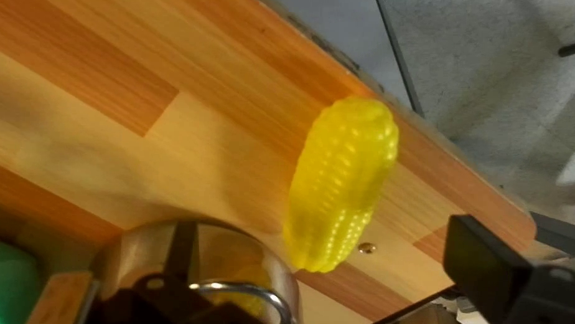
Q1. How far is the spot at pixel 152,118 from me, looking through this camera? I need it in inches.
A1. The camera is 7.3 in from the spot at pixel 152,118.

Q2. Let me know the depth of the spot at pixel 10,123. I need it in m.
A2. 0.189 m or so.

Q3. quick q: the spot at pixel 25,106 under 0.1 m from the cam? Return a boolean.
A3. false

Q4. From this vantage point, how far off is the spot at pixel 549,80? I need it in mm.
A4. Estimated at 861 mm.

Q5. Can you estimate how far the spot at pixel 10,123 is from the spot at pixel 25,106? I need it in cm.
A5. They're about 1.4 cm apart.

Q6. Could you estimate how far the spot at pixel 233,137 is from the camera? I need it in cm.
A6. I'd estimate 18.9 cm.

